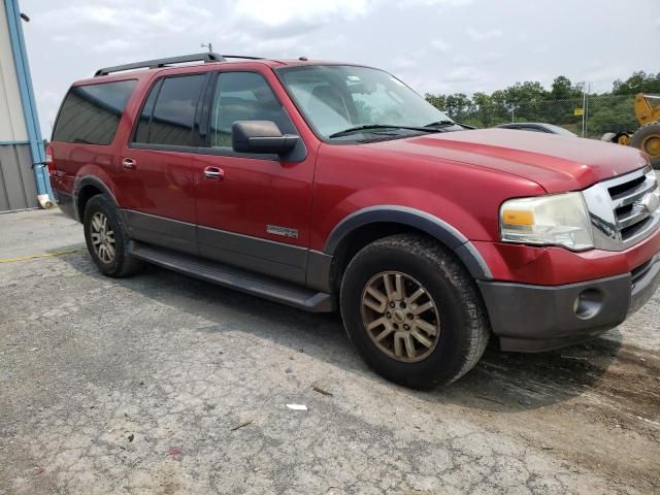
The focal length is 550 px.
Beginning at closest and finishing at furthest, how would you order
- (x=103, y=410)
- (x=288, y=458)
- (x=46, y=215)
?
1. (x=288, y=458)
2. (x=103, y=410)
3. (x=46, y=215)

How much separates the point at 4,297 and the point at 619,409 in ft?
16.3

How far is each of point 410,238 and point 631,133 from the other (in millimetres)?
18039

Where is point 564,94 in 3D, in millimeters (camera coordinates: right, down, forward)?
(14856, -9697, 35000)

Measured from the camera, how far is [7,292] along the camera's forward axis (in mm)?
5168

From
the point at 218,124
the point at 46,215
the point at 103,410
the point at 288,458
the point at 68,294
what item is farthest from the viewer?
the point at 46,215

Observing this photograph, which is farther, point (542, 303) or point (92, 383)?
point (92, 383)

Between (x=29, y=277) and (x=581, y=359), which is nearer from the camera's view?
(x=581, y=359)

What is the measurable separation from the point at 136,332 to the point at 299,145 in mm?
1864

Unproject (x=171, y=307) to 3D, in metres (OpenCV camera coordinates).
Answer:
(-1.31, 0.50, 4.57)

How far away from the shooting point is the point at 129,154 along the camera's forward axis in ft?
15.5

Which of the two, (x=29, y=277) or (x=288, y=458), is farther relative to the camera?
(x=29, y=277)

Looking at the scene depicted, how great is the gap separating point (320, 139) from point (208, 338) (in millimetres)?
1599

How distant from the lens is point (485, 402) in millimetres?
2986

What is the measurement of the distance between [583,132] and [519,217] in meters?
19.5

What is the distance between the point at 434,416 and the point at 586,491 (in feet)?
2.57

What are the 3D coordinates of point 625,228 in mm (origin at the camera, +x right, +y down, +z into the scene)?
(1521, -98, 2846)

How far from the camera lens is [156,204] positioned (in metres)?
4.56

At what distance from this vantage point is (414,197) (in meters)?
2.90

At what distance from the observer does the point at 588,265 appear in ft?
8.46

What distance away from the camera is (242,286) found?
3.88 meters

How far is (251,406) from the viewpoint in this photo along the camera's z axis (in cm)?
297

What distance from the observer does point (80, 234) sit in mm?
7922
